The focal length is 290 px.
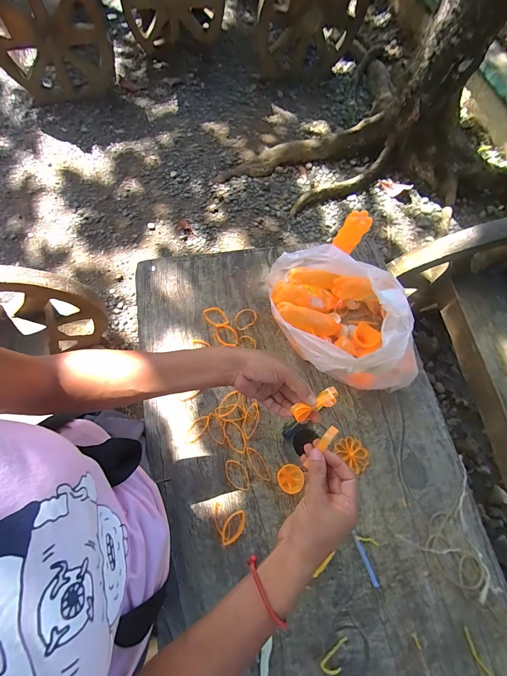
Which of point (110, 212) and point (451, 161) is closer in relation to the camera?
point (110, 212)

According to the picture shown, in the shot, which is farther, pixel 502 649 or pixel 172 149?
pixel 172 149

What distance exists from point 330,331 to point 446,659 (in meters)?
0.574

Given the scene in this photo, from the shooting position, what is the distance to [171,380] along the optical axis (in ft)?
1.168

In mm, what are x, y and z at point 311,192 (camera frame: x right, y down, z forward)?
(309, -843, 1727)

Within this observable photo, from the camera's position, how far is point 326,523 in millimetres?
327

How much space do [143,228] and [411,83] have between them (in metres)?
1.528

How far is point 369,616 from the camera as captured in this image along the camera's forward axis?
20.67 inches

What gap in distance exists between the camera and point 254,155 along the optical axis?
1.710 m

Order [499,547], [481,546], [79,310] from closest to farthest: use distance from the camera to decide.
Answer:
[481,546], [79,310], [499,547]

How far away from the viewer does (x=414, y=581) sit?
0.552m

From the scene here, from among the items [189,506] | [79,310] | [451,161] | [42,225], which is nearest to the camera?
[189,506]

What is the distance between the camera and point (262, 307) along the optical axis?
68.0 centimetres

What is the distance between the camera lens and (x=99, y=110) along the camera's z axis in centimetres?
171.7

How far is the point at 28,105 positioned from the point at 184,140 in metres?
0.933

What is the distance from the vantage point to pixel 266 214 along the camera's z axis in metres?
1.657

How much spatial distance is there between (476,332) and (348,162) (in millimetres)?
1350

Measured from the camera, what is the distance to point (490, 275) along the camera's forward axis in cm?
111.7

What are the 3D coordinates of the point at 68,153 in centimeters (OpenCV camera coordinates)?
(-114.3, -112.8, 163.7)

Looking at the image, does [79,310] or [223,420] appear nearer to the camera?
[223,420]

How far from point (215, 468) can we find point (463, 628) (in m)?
0.484

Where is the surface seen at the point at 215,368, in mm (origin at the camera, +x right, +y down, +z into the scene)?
(-53, 39, 368)

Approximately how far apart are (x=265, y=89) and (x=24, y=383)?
102.58 inches
